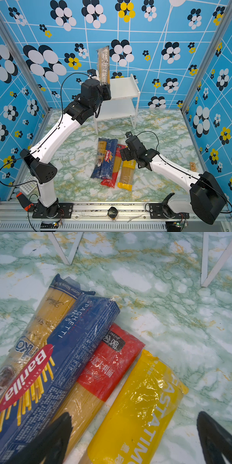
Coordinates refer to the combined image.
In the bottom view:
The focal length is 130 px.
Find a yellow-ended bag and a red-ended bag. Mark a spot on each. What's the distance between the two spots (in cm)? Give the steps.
Yellow-ended bag: at (138, 412), depth: about 17.1 cm
Red-ended bag: at (110, 360), depth: about 19.2 cm
Difference across the image: about 7.4 cm
Depth difference = 19.2 - 17.1 = 2.1 cm
Total distance = sqrt(difference across the image^2 + depth difference^2) = sqrt(7.4^2 + 2.1^2) = 7.7 cm
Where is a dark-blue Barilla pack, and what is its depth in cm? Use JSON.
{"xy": [58, 372], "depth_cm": 15.2}
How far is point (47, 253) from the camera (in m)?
0.28
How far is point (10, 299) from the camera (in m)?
0.26
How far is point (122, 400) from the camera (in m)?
0.17
